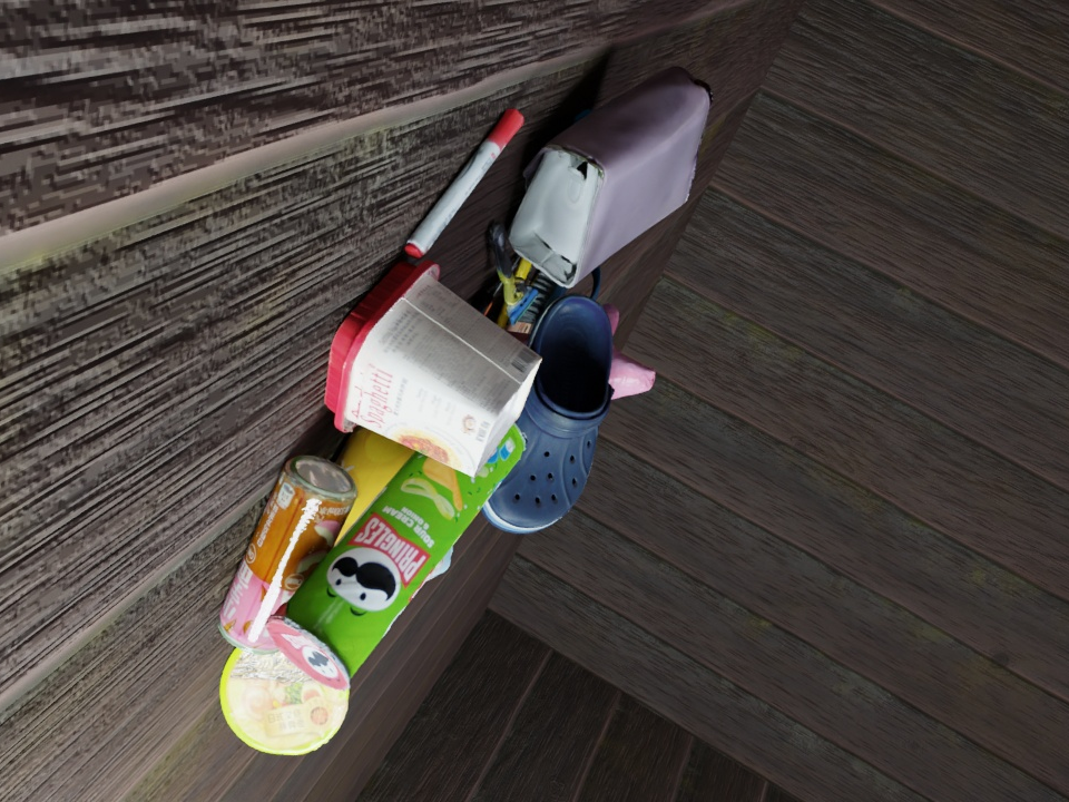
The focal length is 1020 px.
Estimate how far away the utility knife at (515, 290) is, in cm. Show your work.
Opposite edges: (519, 258), (512, 331)
Real size across the view ≈ 7.8 cm
Size in the image = √((519 - 512)² + (331 - 258)²) = 73 px
Depth = focal length × real size / size in the image = 1020 × 7.8 / 73 = 109.0 cm
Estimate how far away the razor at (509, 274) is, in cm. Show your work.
Opposite edges: (497, 222), (513, 325)
Real size across the view ≈ 9.9 cm
Size in the image = √((513 - 497)² + (325 - 222)²) = 104 px
Depth = focal length × real size / size in the image = 1020 × 9.9 / 104 = 97.1 cm
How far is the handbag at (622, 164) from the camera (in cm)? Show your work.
Opposite edges: (512, 248), (711, 100)
Real size across the view ≈ 23.3 cm
Size in the image = √((711 - 512)² + (248 - 100)²) = 248 px
Depth = focal length × real size / size in the image = 1020 × 23.3 / 248 = 95.8 cm
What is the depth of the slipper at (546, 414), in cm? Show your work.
Opposite edges: (591, 298), (523, 533)
Real size across the view ≈ 24.0 cm
Size in the image = √((591 - 523)² + (533 - 298)²) = 245 px
Depth = focal length × real size / size in the image = 1020 × 24.0 / 245 = 99.9 cm
